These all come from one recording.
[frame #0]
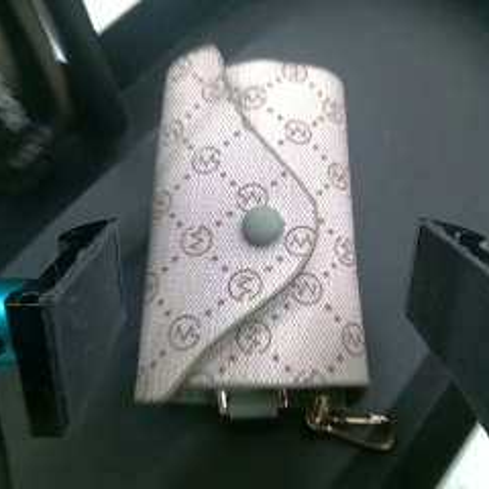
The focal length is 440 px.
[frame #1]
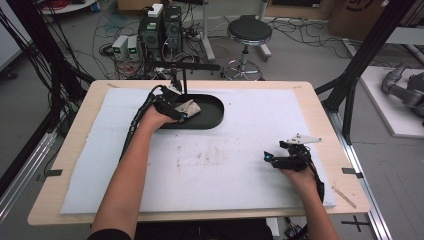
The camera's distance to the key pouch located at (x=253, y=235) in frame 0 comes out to four inches.
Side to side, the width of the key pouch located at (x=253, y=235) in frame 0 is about two inches.
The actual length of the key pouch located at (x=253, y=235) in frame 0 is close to four inches.
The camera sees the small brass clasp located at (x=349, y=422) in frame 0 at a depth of five inches.
